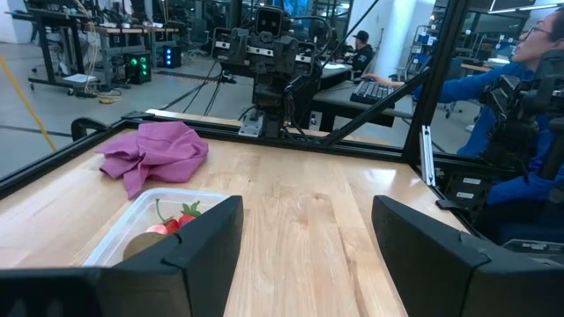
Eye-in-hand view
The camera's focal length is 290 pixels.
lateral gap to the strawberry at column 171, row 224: 15.6 centimetres left.
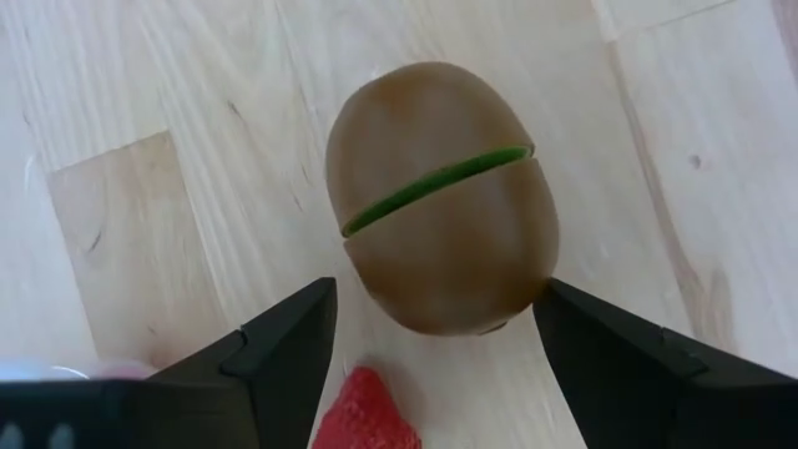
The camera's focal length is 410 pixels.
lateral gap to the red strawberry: 2.0 centimetres left.
